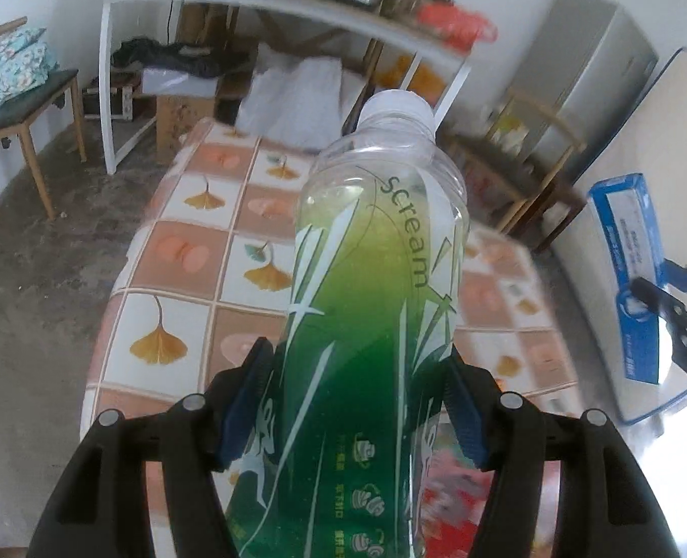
Operator: Say how far the table located at (170, 257) is from the surface at (586, 306). A rough figure will do.
Robot: approx. 192 cm
Operator: From where this photo was taken, how far away is the table located at (170, 257)? A rough figure will do.
Robot: approx. 29 cm
Operator: What's the camera's distance to the surface at (534, 76)? A rough figure will do.
Robot: approx. 148 cm
Operator: Find the distance between the surface at (590, 155) and the surface at (161, 209). A rough figure will do.
Robot: approx. 228 cm
